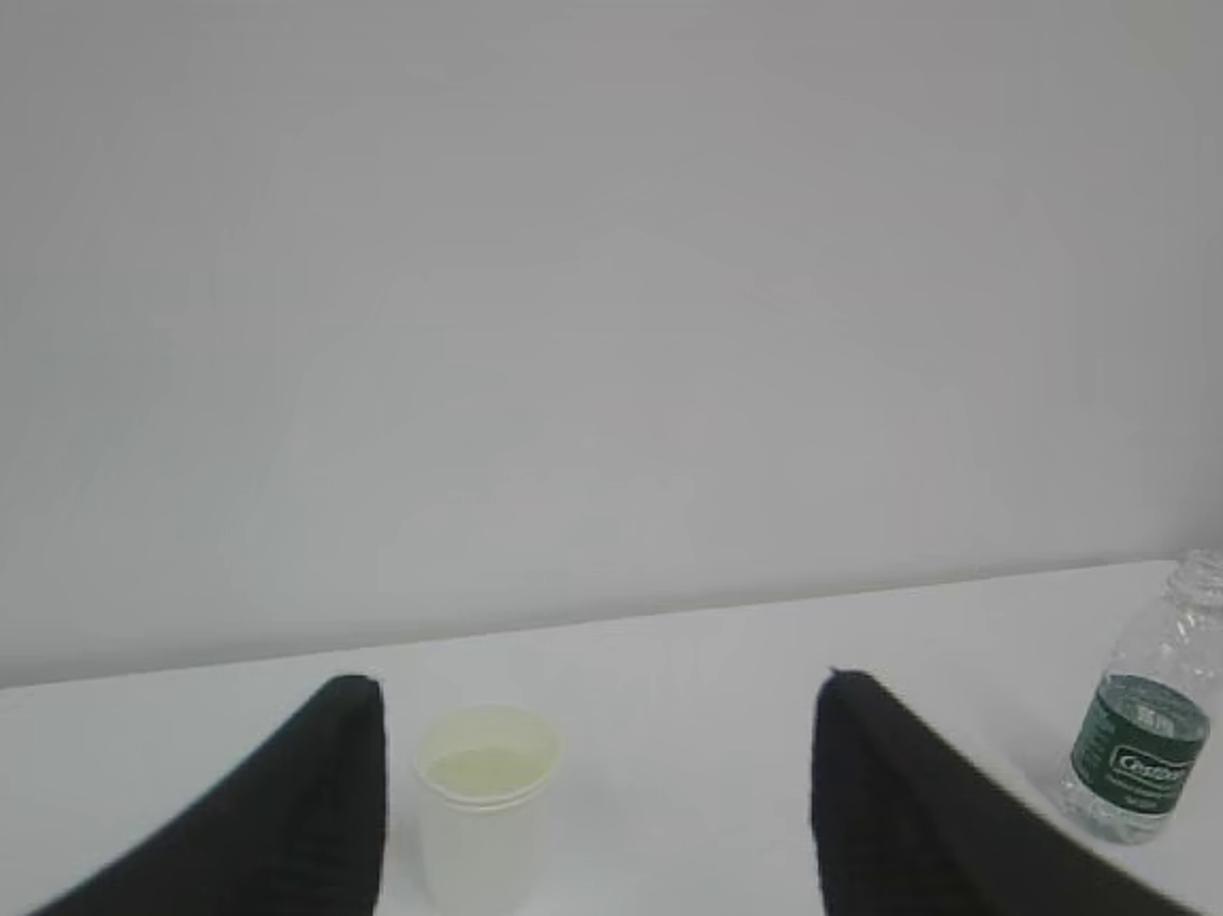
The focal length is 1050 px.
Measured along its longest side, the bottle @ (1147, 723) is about 174 mm.
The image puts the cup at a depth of 536 mm.
